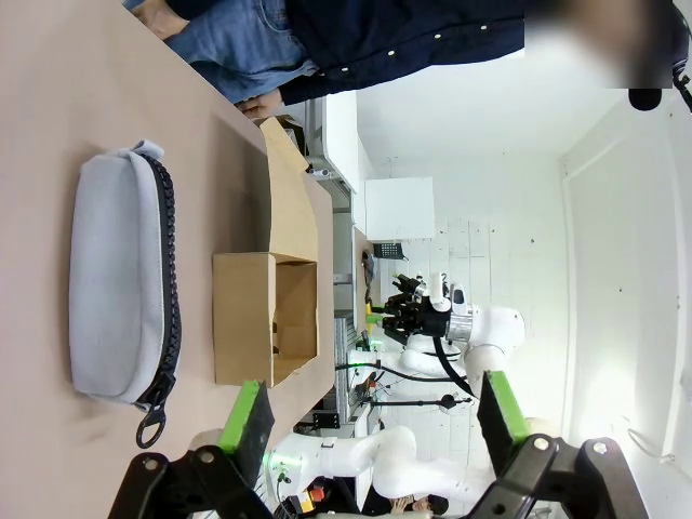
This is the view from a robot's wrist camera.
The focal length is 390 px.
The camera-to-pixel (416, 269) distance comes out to 11.1 feet.
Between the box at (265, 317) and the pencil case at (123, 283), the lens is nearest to the pencil case.
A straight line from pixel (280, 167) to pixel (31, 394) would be 1.5 feet long.
